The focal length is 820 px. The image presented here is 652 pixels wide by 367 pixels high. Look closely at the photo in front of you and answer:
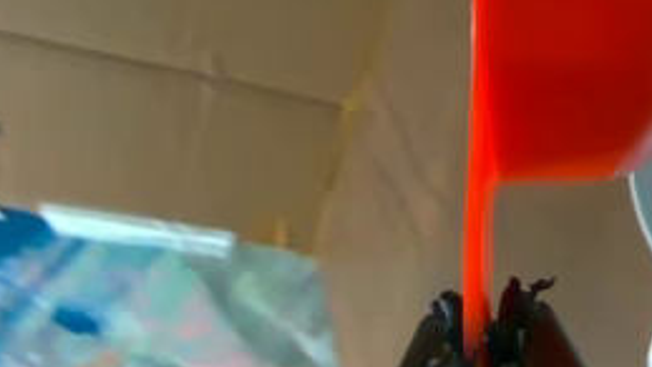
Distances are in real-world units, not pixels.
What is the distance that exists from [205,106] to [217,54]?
7.2 centimetres

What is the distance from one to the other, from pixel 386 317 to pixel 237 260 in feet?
1.49

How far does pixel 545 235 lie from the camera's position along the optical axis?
487 mm

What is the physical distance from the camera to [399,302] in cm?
73.5

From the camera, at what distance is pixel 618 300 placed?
40.0 centimetres

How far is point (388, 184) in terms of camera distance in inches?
32.74

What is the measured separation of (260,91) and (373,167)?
0.711 feet

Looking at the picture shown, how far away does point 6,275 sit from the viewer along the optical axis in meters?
1.17

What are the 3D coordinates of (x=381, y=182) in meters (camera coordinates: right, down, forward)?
(0.061, -0.002, 0.865)

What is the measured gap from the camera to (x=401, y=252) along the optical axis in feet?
2.47

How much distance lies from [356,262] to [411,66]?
222 mm

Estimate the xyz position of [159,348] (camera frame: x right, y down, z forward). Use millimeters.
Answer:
(-224, 226, 1238)

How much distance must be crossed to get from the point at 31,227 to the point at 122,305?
6.35 inches

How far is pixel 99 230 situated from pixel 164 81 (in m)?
0.23

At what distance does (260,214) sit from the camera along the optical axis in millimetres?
1136

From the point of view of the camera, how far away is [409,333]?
69.8 centimetres

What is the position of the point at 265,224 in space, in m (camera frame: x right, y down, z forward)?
(-0.075, 0.053, 1.143)

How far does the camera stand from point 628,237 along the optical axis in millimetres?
400
